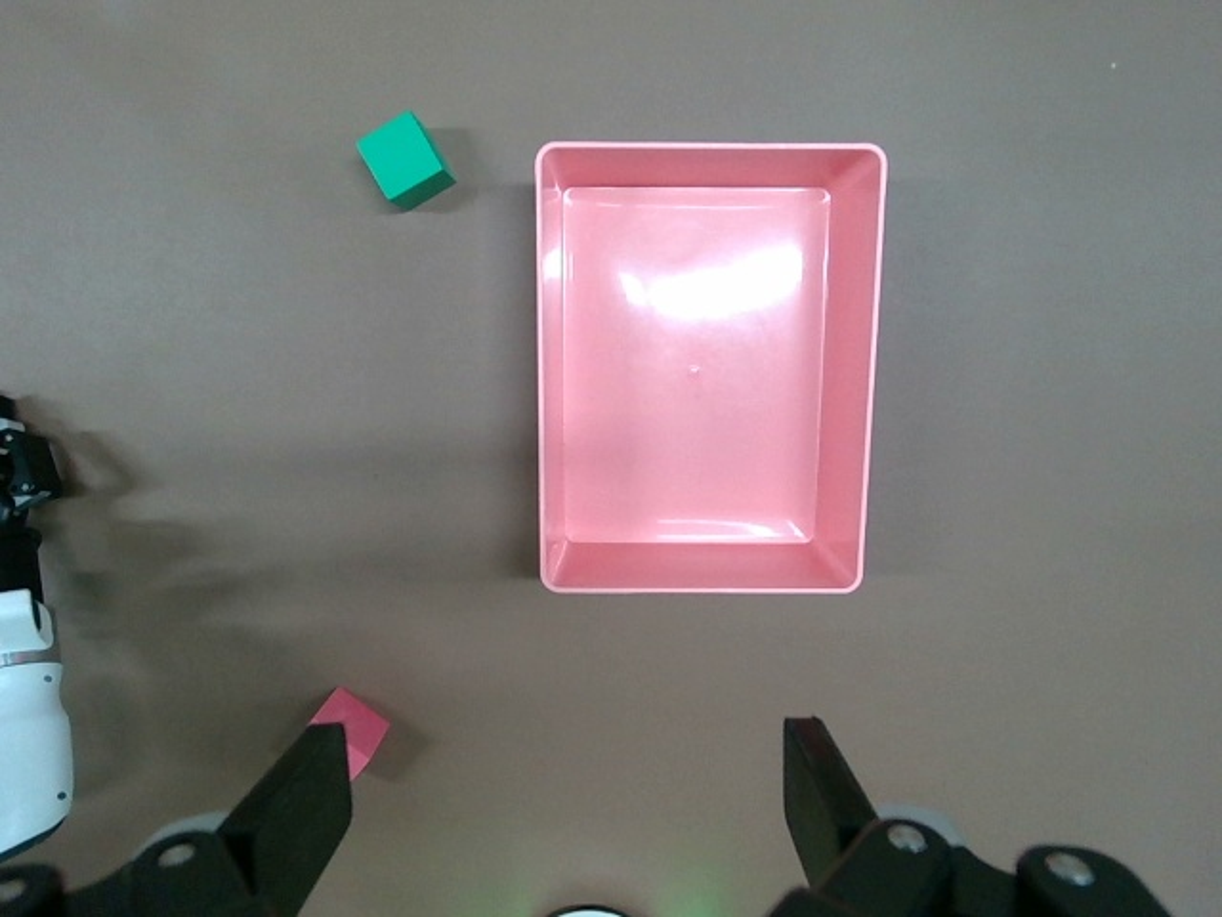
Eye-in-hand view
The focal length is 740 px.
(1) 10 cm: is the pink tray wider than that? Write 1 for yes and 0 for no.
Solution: 1
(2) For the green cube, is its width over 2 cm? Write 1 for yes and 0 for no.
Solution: 1
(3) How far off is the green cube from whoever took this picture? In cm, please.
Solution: 55.2
